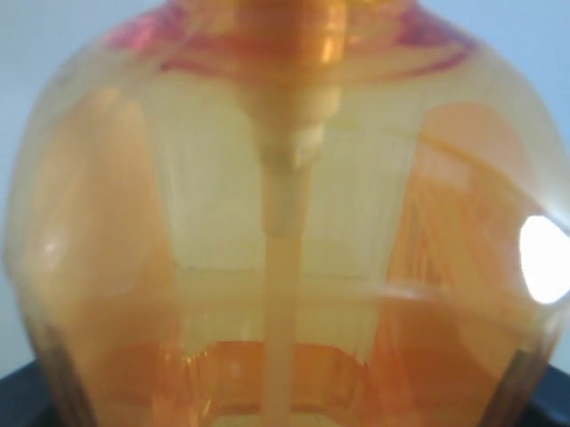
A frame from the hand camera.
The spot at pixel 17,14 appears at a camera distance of 33.4cm.
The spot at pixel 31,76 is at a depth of 36.3cm.
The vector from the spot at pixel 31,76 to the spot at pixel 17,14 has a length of 5.0cm.
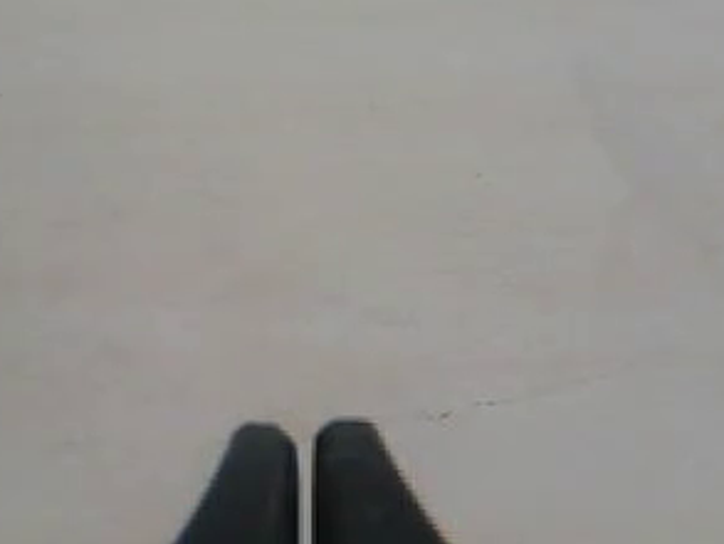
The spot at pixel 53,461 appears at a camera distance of 33.3cm.
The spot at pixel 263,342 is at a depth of 36.8cm.
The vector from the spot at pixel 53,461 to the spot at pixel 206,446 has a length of 4.1cm.
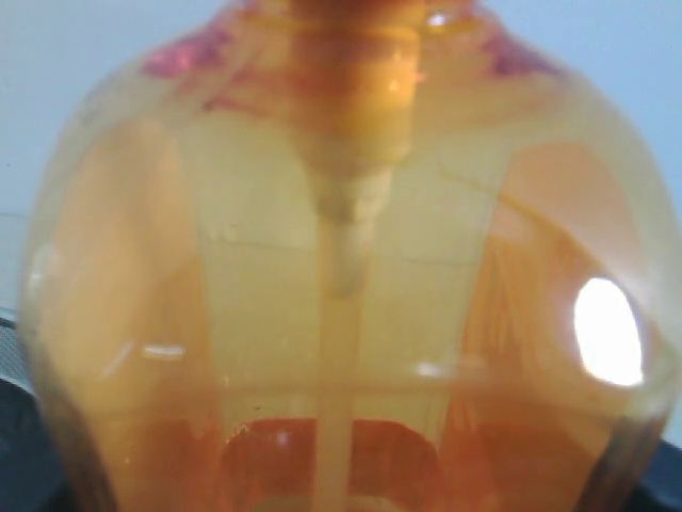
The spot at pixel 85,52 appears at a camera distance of 36.8cm.
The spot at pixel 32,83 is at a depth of 38.6cm.
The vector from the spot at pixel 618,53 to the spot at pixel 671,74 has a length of 3.5cm.
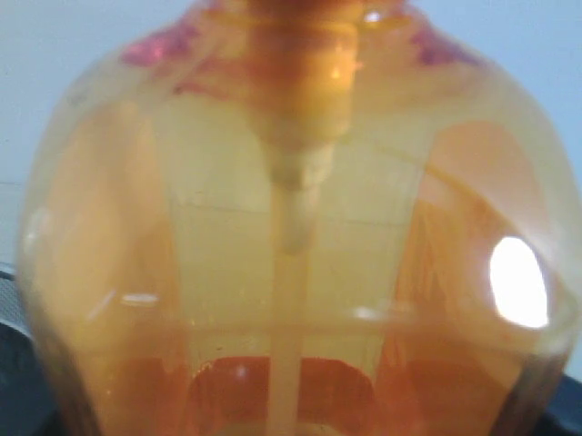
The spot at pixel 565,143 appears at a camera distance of 35.5cm.
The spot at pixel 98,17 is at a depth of 35.4cm.
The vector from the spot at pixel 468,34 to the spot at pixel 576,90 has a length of 9.1cm.
